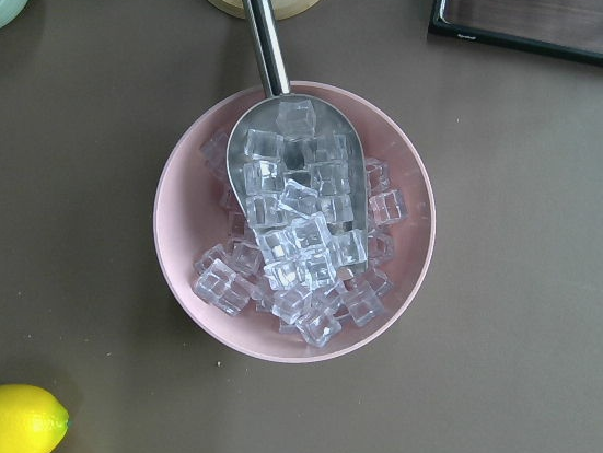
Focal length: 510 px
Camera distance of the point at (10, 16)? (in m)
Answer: approximately 0.432 metres
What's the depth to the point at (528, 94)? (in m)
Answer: approximately 0.460 metres
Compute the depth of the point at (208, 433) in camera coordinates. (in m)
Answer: approximately 0.452 metres
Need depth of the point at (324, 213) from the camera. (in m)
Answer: approximately 0.364 metres
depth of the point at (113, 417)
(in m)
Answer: approximately 0.453 metres
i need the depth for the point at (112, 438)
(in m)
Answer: approximately 0.453 metres
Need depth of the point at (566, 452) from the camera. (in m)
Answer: approximately 0.450 metres
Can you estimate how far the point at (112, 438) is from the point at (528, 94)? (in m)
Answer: approximately 0.487 metres
